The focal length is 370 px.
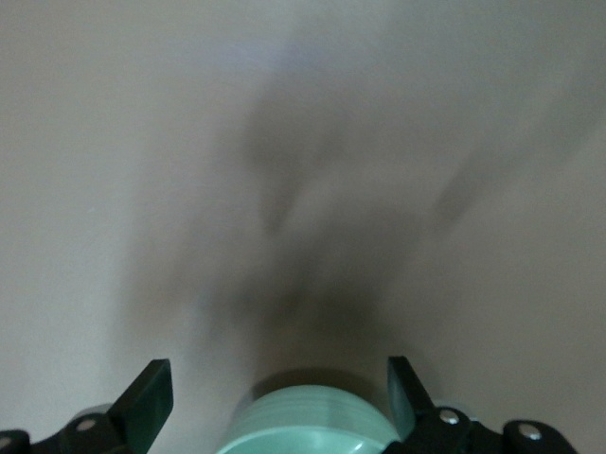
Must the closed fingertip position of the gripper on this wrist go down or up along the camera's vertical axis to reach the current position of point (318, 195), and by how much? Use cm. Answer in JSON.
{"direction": "up", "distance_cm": 7.7}

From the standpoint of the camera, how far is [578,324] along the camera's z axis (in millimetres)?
214

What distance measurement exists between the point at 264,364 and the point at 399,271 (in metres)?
0.108

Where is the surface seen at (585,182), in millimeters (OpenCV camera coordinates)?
(140, -23, 181)

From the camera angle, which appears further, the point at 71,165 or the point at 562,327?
the point at 562,327

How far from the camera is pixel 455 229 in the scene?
0.195m

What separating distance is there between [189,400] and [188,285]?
0.096 metres

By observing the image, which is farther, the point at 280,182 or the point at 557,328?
the point at 557,328

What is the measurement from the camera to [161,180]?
0.193 m

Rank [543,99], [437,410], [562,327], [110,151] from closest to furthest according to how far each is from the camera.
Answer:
[437,410] → [543,99] → [110,151] → [562,327]

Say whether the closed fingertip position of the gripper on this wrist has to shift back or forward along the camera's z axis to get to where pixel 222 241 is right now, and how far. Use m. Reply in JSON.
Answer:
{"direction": "forward", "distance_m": 0.043}

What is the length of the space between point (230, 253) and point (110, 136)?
0.285 ft

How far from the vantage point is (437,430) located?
9.8cm

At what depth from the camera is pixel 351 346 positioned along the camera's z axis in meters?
0.231

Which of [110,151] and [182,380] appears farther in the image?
[182,380]

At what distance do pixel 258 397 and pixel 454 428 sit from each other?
18.1 cm

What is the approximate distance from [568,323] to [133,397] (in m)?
0.232

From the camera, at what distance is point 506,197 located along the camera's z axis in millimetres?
187

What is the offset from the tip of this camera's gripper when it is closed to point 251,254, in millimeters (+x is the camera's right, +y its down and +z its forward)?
(-20, -45, 45)

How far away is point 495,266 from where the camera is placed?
20.3cm

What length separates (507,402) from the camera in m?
0.241

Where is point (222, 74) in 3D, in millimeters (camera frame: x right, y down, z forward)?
(-39, -72, 170)

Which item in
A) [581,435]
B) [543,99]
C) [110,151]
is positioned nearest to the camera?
[543,99]

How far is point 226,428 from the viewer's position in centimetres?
26.5

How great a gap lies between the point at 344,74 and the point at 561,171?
118 millimetres

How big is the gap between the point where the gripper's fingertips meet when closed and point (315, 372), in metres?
0.086

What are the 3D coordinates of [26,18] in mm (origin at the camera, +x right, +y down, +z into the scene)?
(-126, -95, 165)
